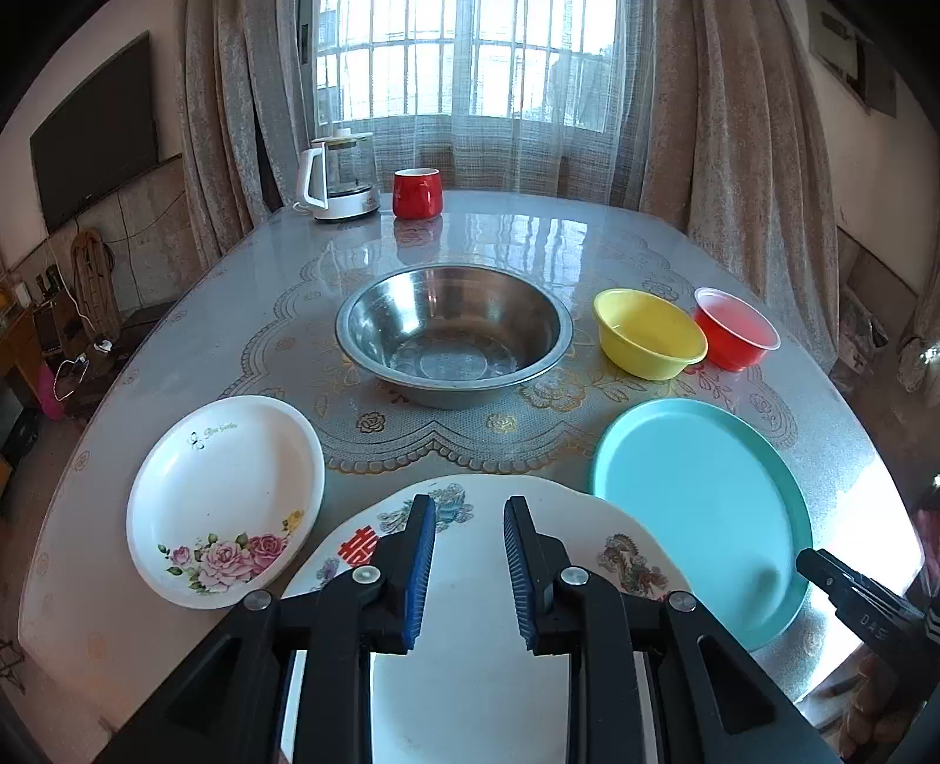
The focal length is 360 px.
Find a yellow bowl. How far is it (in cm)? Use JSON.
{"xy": [647, 335], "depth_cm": 33.4}
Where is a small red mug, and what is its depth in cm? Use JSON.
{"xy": [416, 192], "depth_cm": 52.0}
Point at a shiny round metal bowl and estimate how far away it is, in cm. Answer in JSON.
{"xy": [455, 335], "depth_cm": 32.5}
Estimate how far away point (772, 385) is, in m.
0.31
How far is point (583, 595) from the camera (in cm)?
6.8
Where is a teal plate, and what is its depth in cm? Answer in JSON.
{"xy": [712, 492], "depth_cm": 21.4}
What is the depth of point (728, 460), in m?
0.23
